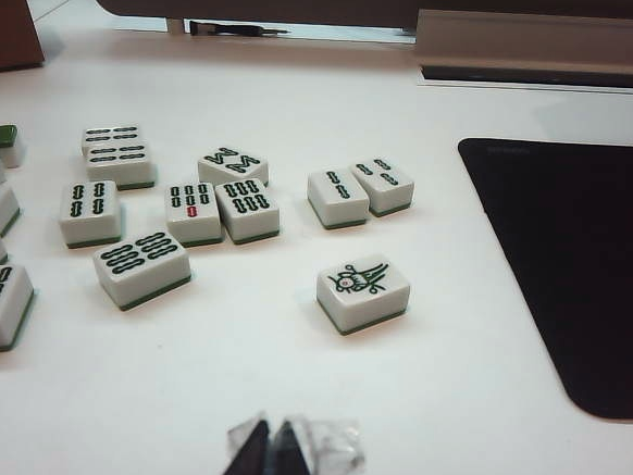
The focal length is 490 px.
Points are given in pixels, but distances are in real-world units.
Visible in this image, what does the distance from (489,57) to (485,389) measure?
53.8 cm

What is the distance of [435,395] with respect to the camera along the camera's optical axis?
23.9 cm

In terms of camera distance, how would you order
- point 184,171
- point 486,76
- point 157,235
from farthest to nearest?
point 486,76, point 184,171, point 157,235

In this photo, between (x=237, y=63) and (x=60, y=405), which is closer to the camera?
(x=60, y=405)

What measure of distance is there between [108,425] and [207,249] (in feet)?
0.418

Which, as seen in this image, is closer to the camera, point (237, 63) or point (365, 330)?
point (365, 330)

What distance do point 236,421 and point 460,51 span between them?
0.583 m

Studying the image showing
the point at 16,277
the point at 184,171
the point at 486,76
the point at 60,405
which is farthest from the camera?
the point at 486,76

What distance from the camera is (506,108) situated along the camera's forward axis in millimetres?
525

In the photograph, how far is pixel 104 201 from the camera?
32.1 centimetres

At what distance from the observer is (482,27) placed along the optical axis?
633 mm

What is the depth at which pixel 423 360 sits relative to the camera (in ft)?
0.838

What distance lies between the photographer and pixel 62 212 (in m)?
0.310

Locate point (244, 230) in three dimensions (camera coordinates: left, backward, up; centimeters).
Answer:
(4.7, -32.1, 0.4)

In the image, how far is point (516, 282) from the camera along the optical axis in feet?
1.001

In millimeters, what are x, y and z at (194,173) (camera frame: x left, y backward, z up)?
(98, -396, 51)

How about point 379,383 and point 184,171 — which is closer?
point 379,383

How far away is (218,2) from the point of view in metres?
0.656

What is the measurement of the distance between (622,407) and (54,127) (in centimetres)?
47.3

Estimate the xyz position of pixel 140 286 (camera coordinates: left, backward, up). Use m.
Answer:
(0.097, -0.274, -0.027)

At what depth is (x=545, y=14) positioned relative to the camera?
25.70 inches

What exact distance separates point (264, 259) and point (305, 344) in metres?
0.074

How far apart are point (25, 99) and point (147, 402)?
40.2 cm
